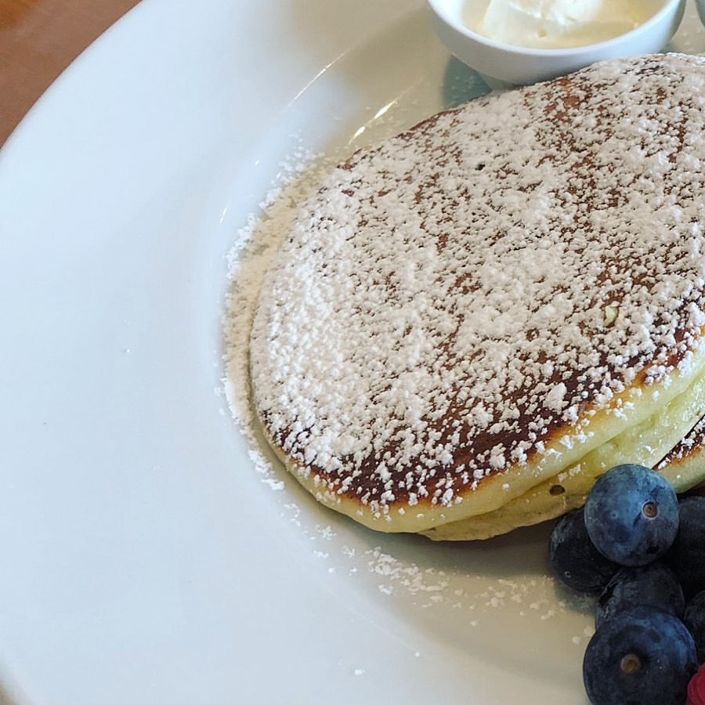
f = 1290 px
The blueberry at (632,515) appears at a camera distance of 20.2cm.
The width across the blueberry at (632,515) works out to 1.5cm.
